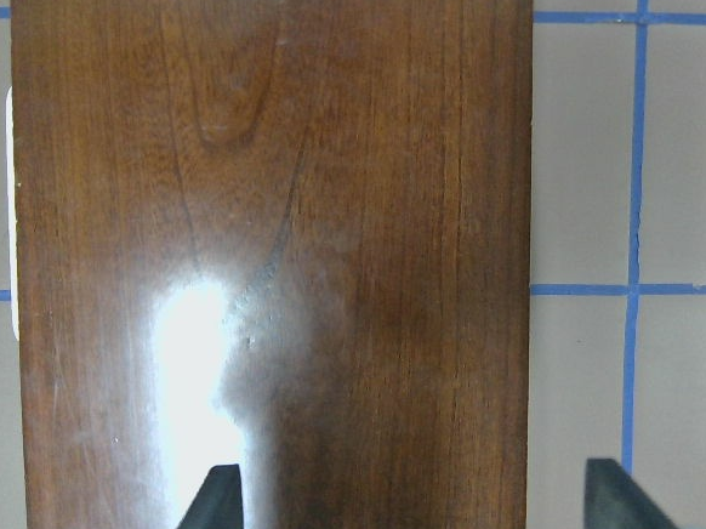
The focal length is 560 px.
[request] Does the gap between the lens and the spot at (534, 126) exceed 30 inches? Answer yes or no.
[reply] No.
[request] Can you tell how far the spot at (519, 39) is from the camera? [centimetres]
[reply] 28.3 centimetres.
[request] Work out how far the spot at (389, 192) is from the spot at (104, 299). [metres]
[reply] Around 0.153 metres.
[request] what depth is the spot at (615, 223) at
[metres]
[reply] Depth: 0.502 metres.
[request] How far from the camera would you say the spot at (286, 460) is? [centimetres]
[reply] It's roughly 28.9 centimetres from the lens.
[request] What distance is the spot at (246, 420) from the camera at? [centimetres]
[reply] 28.8 centimetres.
